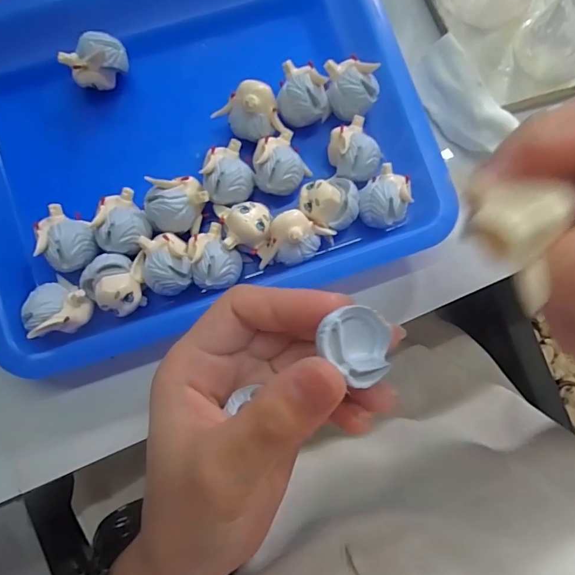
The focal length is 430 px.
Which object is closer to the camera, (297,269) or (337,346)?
(337,346)

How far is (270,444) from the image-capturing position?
0.411ft

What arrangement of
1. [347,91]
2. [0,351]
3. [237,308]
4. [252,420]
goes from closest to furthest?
[252,420] → [237,308] → [0,351] → [347,91]

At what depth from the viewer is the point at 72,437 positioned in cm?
21.2

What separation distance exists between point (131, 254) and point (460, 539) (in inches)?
7.26

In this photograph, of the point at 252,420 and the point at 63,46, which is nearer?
the point at 252,420

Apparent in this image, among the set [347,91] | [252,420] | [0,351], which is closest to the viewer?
[252,420]

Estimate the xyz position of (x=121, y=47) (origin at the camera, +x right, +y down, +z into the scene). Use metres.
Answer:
(-0.080, -0.115, 0.209)

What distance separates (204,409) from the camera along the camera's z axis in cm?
15.0

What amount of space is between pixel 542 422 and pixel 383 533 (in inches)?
5.00

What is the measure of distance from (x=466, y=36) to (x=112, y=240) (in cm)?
21.2

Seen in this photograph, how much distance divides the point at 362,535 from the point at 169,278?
5.49 inches

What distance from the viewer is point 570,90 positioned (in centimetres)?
23.0

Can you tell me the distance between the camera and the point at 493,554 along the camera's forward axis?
0.160m

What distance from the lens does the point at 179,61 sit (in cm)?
23.3

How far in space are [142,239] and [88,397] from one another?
0.275ft

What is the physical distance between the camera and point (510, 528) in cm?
16.8

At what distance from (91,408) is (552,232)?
20.7 centimetres

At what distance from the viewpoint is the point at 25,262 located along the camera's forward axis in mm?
208

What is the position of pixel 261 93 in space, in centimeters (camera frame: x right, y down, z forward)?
(-1.2, -9.0, 20.2)

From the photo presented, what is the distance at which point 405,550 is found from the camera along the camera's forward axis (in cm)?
17.3

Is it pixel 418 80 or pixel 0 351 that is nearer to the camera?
pixel 0 351

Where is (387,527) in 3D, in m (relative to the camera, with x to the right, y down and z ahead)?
(0.043, 0.104, 0.187)
